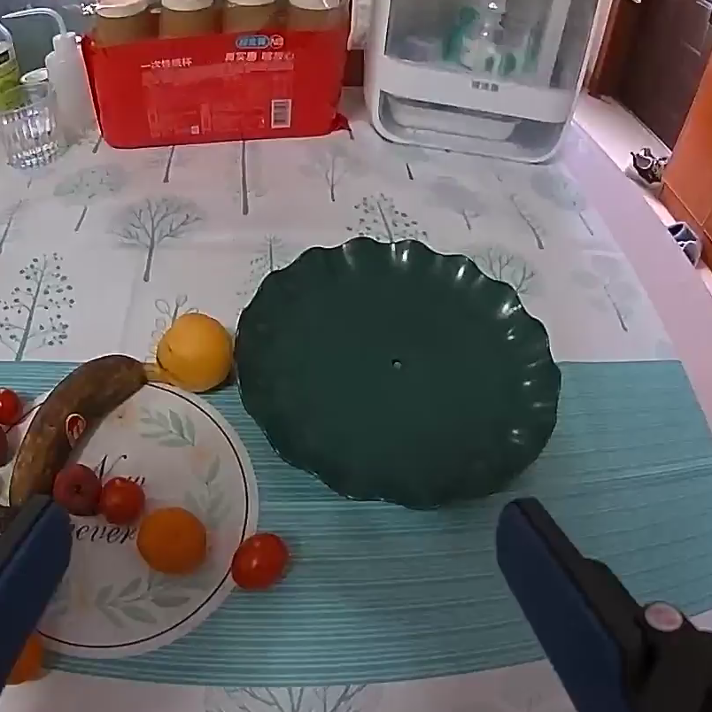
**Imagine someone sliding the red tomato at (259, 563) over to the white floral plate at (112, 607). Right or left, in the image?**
Left.

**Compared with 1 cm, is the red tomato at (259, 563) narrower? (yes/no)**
No.

